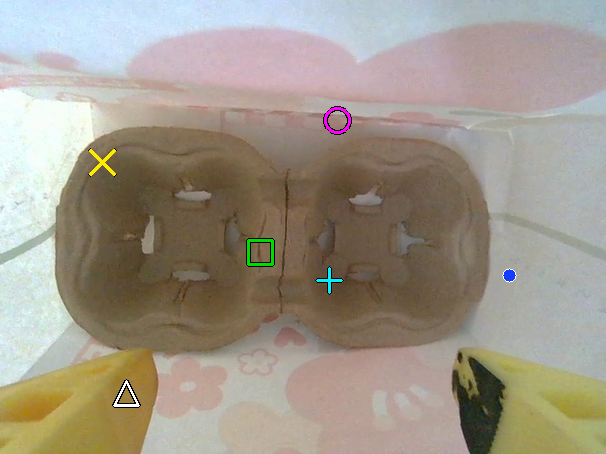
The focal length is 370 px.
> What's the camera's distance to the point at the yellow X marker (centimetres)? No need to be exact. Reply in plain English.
The z-distance from the camera to the point at the yellow X marker is 18 centimetres.
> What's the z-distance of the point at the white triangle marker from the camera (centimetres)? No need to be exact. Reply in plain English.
The point at the white triangle marker lies at roughly 8 centimetres from the camera.
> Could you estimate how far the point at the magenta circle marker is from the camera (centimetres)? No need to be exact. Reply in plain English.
Measured from the camera, the point at the magenta circle marker is 22 centimetres away.
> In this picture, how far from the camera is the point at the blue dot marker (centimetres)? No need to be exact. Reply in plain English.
In camera coordinates, the point at the blue dot marker has a depth of 18 centimetres.
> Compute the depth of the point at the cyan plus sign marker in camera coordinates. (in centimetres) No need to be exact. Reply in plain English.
The estimated depth of the point at the cyan plus sign marker from the camera is 23 centimetres.
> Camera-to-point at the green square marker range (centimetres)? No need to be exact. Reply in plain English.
The camera is separated from the point at the green square marker by 19 centimetres.
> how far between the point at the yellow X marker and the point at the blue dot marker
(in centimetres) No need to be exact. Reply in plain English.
distance from the point at the yellow X marker to the point at the blue dot marker is roughly 20 centimetres
